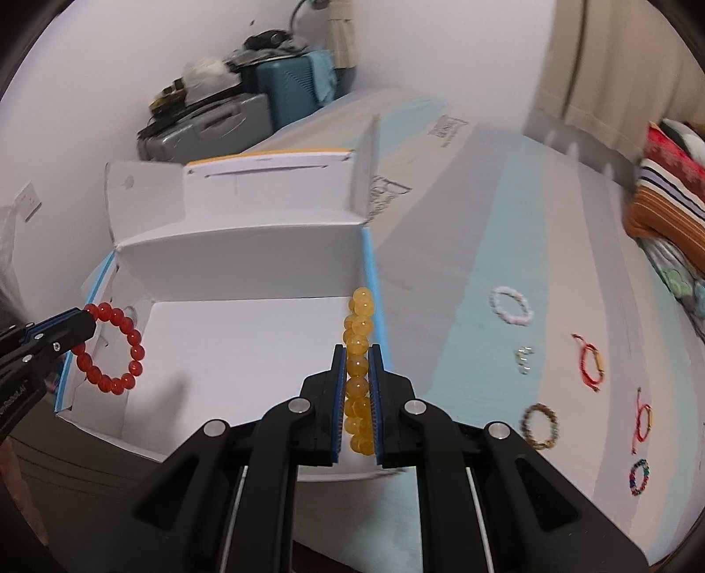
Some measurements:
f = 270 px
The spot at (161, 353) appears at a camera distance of 29 cm.
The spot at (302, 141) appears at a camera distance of 70 cm.
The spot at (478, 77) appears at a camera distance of 79 cm.
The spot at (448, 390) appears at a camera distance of 29 cm.
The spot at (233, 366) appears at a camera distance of 29 cm.
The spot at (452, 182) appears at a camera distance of 60 cm.
